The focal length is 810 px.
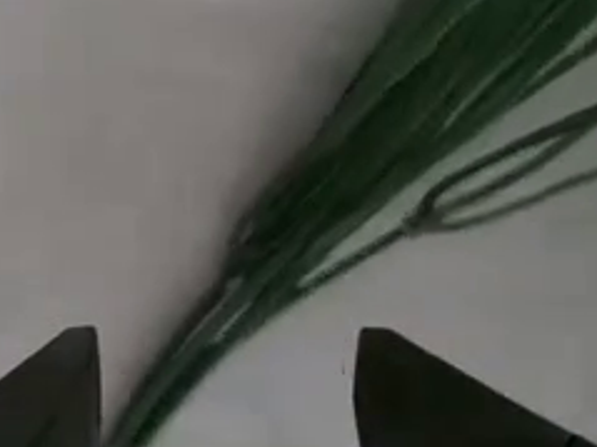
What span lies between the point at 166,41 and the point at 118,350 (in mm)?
59

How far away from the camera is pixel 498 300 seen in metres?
0.166

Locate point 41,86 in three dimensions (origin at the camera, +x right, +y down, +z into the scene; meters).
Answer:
(-0.043, -0.023, 0.130)

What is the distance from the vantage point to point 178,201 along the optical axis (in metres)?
0.143

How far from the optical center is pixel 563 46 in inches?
5.91

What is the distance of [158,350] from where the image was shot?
0.500ft

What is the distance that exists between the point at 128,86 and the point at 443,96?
5.4cm

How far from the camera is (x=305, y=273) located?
0.153 meters

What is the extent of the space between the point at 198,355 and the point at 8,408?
8.0 cm

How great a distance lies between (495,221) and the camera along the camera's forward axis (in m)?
0.160

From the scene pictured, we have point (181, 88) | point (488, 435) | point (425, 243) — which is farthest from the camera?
point (425, 243)

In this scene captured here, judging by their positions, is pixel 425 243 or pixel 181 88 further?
pixel 425 243

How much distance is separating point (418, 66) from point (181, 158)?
0.141 feet

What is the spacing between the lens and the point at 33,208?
13.7cm

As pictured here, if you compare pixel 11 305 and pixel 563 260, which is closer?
pixel 11 305

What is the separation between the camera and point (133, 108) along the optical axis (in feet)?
0.444

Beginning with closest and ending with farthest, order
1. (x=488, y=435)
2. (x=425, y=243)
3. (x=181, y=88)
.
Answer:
(x=488, y=435)
(x=181, y=88)
(x=425, y=243)

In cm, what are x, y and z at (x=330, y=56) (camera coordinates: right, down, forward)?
(0.5, -2.9, 14.1)

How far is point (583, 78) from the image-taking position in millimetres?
154

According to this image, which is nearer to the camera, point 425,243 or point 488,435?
point 488,435

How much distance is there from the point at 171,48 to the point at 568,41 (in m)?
0.070

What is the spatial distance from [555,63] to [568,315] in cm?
5.2

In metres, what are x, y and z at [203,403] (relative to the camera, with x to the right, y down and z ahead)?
(-0.019, 0.036, 0.158)
